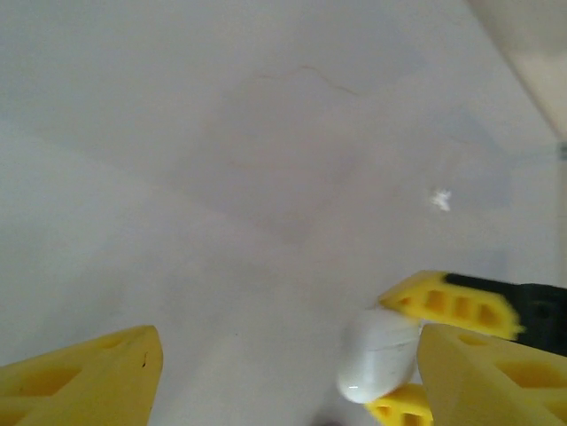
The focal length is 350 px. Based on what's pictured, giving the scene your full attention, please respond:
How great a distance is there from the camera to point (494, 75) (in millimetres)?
561

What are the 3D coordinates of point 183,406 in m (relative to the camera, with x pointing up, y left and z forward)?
(-0.118, 0.061, 0.210)

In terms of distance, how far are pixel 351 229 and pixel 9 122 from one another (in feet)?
0.826

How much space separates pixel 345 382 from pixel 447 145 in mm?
369

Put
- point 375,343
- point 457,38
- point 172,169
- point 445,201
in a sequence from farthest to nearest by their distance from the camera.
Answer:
point 457,38, point 445,201, point 172,169, point 375,343

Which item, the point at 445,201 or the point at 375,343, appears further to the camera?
the point at 445,201

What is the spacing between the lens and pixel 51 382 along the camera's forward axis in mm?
68

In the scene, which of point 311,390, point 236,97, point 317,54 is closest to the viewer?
point 236,97

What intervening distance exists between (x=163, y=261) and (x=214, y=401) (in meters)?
0.097

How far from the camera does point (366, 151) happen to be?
0.339m

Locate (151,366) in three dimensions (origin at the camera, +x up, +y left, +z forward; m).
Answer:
(-0.039, 0.034, 0.088)

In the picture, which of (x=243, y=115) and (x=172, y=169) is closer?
(x=172, y=169)

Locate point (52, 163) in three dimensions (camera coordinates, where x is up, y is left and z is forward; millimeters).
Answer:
(25, 120, 179)

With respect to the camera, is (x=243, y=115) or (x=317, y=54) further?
(x=317, y=54)

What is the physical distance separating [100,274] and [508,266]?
0.563 metres

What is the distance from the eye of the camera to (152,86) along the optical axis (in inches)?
8.45

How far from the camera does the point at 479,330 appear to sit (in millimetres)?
165

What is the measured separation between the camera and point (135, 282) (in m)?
0.199

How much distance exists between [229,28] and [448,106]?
1.062ft

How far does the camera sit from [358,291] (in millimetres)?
315

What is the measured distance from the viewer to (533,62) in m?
0.619

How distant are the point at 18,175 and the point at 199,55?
13.3 centimetres

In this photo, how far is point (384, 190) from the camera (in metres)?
0.352
